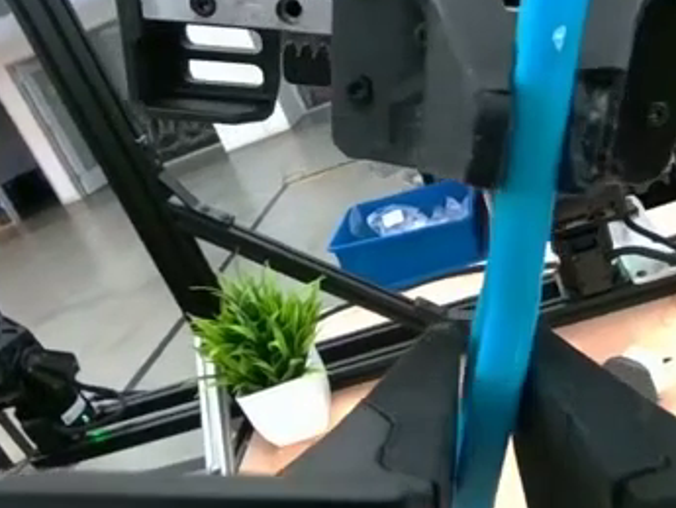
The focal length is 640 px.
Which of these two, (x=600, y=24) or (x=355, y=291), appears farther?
(x=355, y=291)

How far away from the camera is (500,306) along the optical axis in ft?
0.27

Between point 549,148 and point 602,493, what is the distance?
3.9 cm

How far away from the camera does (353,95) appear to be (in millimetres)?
132

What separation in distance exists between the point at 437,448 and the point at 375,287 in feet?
1.78

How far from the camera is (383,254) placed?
7.363 ft

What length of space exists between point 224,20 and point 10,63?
217.91 inches

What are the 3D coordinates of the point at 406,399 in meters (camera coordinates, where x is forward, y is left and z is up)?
(0.075, -0.008, -0.017)

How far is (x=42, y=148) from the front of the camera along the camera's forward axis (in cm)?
511.9

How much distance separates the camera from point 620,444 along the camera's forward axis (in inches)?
2.43

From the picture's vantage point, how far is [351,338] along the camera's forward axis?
67.7 centimetres

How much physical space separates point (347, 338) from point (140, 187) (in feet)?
0.84

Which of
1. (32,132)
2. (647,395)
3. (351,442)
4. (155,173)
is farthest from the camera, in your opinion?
(32,132)

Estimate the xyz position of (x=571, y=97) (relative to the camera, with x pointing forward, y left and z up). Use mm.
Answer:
(74, -28, 19)

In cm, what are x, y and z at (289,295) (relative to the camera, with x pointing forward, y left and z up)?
(57.2, 4.1, -3.6)

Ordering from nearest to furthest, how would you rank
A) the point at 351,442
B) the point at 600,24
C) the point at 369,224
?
the point at 351,442
the point at 600,24
the point at 369,224

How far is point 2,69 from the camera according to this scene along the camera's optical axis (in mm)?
4962

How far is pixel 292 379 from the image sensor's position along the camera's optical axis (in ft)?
1.85

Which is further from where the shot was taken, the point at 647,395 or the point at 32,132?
the point at 32,132

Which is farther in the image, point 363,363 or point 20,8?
point 363,363

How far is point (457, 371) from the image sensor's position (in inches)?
3.31

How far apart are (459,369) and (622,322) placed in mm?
521

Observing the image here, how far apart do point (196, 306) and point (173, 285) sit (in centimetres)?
2.9
